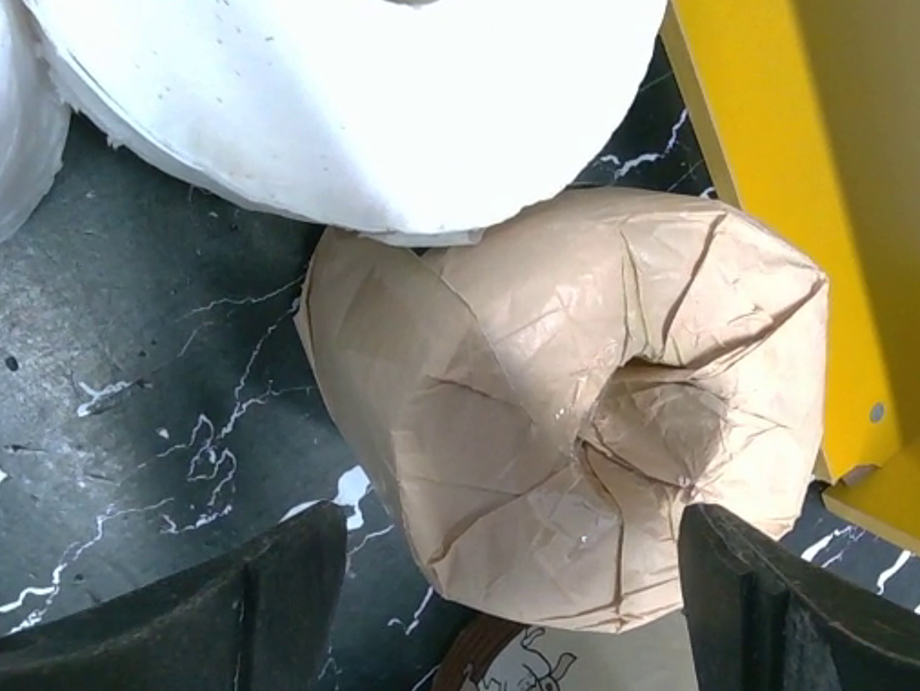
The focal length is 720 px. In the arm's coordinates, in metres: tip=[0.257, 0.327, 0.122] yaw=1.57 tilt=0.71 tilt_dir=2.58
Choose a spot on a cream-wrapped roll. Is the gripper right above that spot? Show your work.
Cream-wrapped roll: pixel (582, 373)
Where the gripper would land: (511, 514)
Gap right in the image ≈ 0.004 m
Gap up in the image ≈ 0.033 m
Image right, in the arm's axes = (cos(yaw), sin(yaw)) = (cos(1.57), sin(1.57)) = (0.001, 1.000)
Image up, in the arm's axes = (-sin(yaw), cos(yaw)) = (-1.000, 0.001)
Move = gap right × image right + gap up × image up = 0.004 × (0.001, 1.000) + 0.033 × (-1.000, 0.001) = (-0.033, 0.004) m
New position = tip + move = (0.257, 0.327) + (-0.033, 0.004) = (0.224, 0.331) m
Distance to move = √((-0.033)² + 0.004²) = 0.033 m
Lined up (within 0.02 m)? 0.033 ≥ 0.02, so no
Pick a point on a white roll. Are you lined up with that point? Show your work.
White roll: pixel (357, 110)
Where the gripper would land: (511, 514)
Gap right in the image ≈ -0.027 m
Gap up in the image ≈ 0.076 m
Image right, in the arm's axes = (cos(yaw), sin(yaw)) = (cos(1.57), sin(1.57)) = (0.001, 1.000)
Image up, in the arm's axes = (-sin(yaw), cos(yaw)) = (-1.000, 0.001)
Move = gap right × image right + gap up × image up = -0.027 × (0.001, 1.000) + 0.076 × (-1.000, 0.001) = (-0.076, -0.027) m
New position = tip + move = (0.257, 0.327) + (-0.076, -0.027) = (0.181, 0.300) m
Distance to move = √((-0.076)² + (-0.027)²) = 0.081 m
Lined up (within 0.02 m)? 0.081 ≥ 0.02, so no
